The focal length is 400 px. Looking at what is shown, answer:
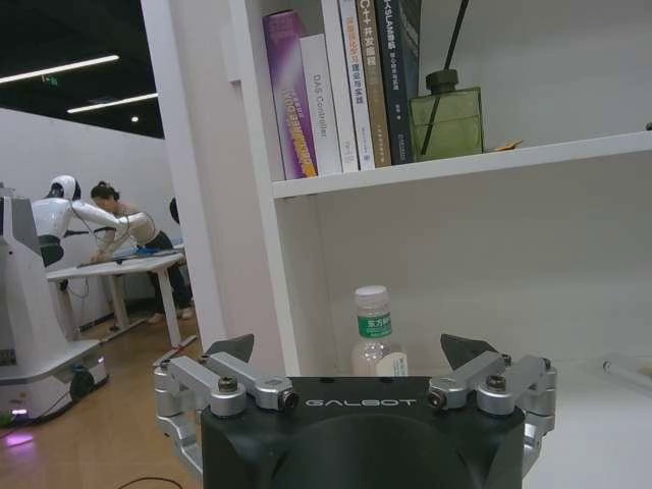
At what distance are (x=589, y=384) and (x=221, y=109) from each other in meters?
0.734

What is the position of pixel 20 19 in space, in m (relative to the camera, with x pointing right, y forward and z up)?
(-3.387, 4.416, 2.548)

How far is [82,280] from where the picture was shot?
3839 millimetres

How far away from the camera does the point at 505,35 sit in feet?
1.977

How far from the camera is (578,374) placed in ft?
2.013

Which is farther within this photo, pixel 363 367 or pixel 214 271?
pixel 214 271

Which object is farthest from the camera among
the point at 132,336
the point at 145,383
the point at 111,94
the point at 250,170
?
the point at 111,94

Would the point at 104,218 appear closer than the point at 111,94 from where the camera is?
Yes

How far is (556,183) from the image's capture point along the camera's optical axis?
0.625 m

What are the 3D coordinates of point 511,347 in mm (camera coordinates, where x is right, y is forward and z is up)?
(312, 674, -165)

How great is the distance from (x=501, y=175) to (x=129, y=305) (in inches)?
180.14

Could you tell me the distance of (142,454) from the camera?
1.841 metres

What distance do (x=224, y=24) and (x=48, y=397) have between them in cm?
244.0

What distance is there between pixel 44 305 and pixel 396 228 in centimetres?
246.0

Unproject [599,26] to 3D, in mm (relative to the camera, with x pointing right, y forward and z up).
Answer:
(397, 581, 326)

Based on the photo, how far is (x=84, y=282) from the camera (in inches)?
152.08

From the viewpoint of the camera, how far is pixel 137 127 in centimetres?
566.6

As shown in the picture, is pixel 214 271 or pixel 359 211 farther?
pixel 214 271

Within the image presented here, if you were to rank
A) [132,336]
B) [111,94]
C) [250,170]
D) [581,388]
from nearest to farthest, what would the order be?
[581,388] → [250,170] → [132,336] → [111,94]

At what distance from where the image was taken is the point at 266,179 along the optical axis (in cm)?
45.5

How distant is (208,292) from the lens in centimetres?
75.6

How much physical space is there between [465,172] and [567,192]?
0.311 metres

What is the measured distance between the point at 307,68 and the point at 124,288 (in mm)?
4458
